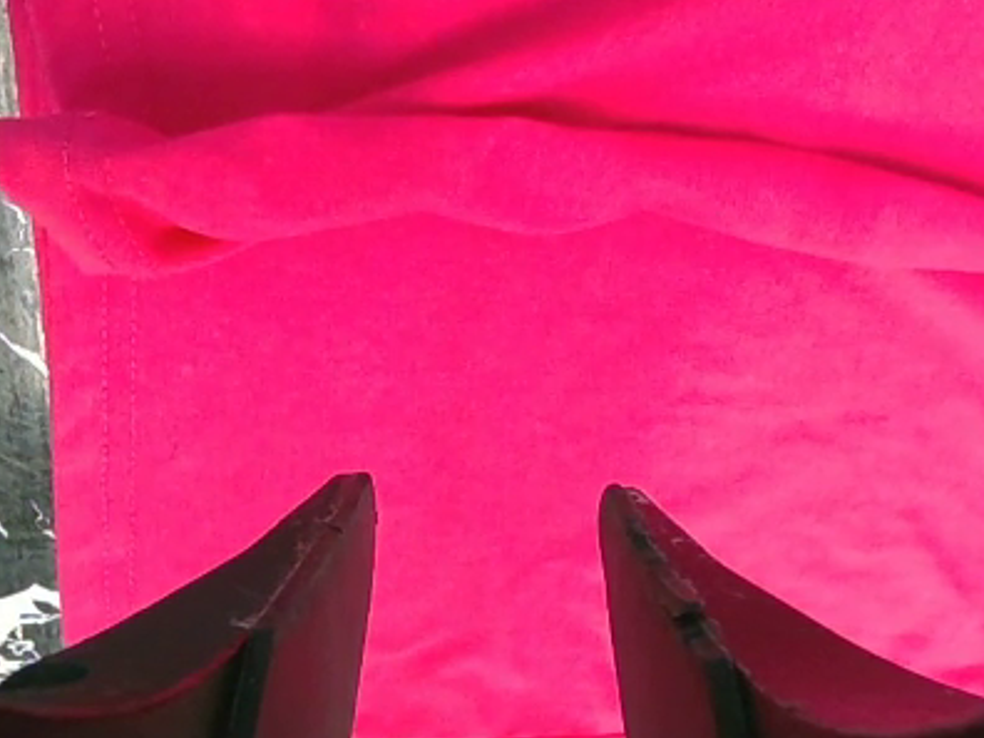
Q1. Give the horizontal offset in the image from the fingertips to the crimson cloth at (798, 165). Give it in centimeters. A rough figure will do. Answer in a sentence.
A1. Measured left/right from the fingertips, the crimson cloth at (798, 165) sits 7 cm right.

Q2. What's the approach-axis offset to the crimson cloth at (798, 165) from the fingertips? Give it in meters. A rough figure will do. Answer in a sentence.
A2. The fingertips would draw even with the crimson cloth at (798, 165) after a forward move of 0.11 m.

